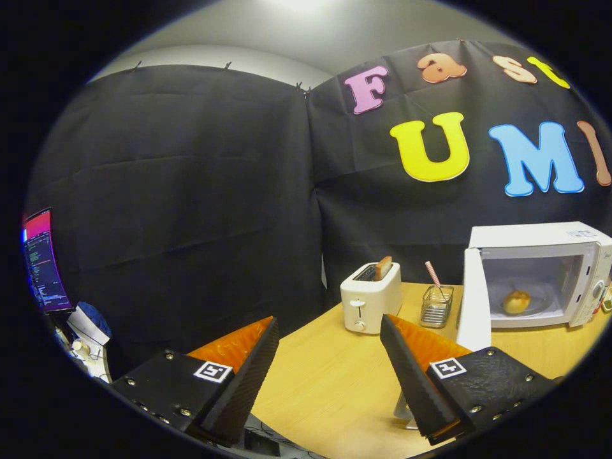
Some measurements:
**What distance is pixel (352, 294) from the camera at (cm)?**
44.3cm or so.

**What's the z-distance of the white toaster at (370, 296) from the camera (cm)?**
Roughly 42.1cm.

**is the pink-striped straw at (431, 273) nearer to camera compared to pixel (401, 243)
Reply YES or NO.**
YES

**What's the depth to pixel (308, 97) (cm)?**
103.0cm.

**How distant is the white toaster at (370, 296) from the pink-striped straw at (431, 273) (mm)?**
Close to 225mm.

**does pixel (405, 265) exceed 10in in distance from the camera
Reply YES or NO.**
YES

